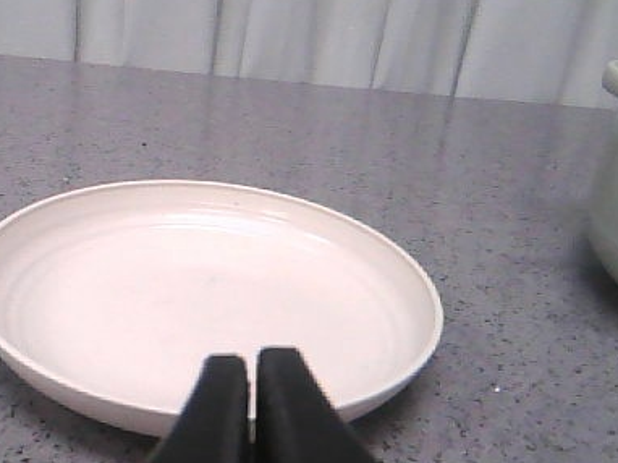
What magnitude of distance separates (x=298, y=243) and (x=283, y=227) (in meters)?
0.014

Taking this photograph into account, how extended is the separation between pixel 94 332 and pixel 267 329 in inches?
2.87

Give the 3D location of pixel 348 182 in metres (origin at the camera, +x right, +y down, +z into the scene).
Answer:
(0.027, -0.033, 0.543)

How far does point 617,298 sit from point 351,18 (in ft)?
1.394

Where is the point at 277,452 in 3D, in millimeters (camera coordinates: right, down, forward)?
(-4, 24, 90)

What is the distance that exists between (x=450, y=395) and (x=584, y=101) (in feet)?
1.903

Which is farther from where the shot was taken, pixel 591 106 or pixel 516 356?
pixel 591 106

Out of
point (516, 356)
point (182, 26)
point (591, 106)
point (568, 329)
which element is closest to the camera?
point (516, 356)

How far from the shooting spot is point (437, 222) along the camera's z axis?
19.68 inches

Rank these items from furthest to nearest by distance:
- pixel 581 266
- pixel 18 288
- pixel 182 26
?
pixel 182 26 → pixel 581 266 → pixel 18 288

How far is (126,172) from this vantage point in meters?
0.505

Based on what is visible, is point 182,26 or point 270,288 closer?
point 270,288

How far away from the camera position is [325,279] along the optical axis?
385 millimetres

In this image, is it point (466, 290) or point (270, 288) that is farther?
point (466, 290)

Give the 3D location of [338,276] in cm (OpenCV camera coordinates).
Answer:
(1.4, 2.1, 38.6)

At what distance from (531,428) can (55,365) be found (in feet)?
0.603

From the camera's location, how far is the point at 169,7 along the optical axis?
28.70 inches

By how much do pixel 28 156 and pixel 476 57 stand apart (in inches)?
18.23

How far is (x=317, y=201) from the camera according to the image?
505 mm

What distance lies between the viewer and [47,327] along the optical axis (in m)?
0.318

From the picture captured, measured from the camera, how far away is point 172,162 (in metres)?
0.532

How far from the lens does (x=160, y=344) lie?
32.1 cm

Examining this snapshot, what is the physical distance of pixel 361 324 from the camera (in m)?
0.354
